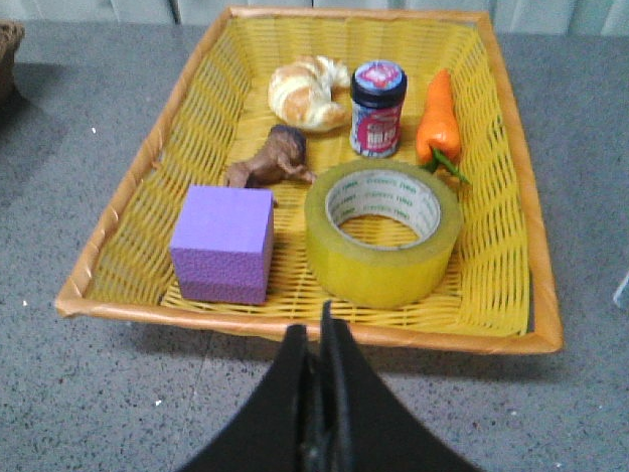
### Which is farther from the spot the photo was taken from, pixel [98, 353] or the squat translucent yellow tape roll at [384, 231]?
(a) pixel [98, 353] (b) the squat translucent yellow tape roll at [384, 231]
(b) the squat translucent yellow tape roll at [384, 231]

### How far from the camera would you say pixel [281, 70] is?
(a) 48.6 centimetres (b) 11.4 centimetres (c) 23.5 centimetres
(a) 48.6 centimetres

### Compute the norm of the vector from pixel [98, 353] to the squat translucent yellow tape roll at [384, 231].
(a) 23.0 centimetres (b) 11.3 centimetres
(a) 23.0 centimetres

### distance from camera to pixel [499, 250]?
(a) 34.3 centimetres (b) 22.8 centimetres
(a) 34.3 centimetres

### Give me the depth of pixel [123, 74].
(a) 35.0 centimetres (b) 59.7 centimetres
(b) 59.7 centimetres

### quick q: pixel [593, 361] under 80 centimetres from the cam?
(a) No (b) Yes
(b) Yes

